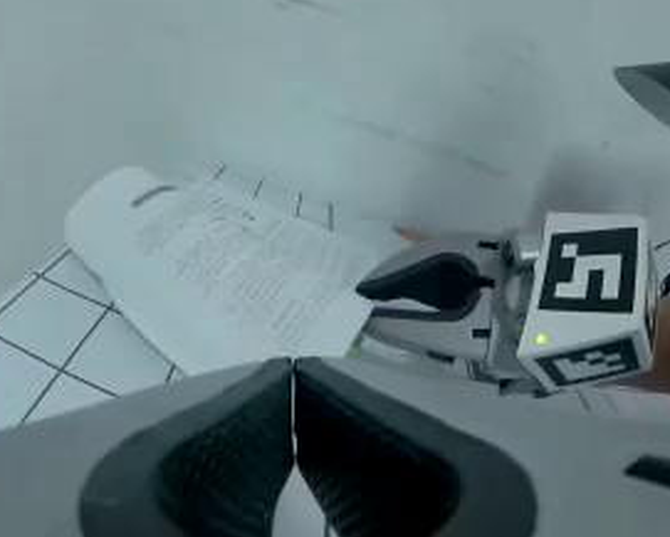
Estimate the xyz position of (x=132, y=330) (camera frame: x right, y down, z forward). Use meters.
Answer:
(-0.155, 0.054, 0.270)

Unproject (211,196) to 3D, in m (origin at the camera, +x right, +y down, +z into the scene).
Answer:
(-0.159, -0.089, 0.457)

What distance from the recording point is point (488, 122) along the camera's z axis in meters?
0.553

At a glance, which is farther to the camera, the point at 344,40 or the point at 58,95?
the point at 58,95

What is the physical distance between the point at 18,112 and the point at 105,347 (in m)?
0.695

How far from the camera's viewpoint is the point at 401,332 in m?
0.275

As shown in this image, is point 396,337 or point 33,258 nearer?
point 396,337

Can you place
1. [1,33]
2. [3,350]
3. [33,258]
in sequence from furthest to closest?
[33,258], [1,33], [3,350]

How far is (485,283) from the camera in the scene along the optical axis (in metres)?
0.269

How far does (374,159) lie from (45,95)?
25.83 inches

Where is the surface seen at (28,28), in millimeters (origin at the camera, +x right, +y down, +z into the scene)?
(-598, -441, 478)

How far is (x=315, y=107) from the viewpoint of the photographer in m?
0.551

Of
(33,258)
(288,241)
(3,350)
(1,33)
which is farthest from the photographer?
(33,258)

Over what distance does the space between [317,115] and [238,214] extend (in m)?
0.228

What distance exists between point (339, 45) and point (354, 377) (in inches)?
21.17

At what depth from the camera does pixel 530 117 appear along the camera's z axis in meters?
0.546

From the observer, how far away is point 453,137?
0.568 m

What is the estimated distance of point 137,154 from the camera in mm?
603

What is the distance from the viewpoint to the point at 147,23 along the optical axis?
482 millimetres

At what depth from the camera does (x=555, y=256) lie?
0.214 meters

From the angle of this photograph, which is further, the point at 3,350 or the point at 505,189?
the point at 505,189

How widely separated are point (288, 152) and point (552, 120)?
0.445 m

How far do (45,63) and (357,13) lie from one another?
604 millimetres
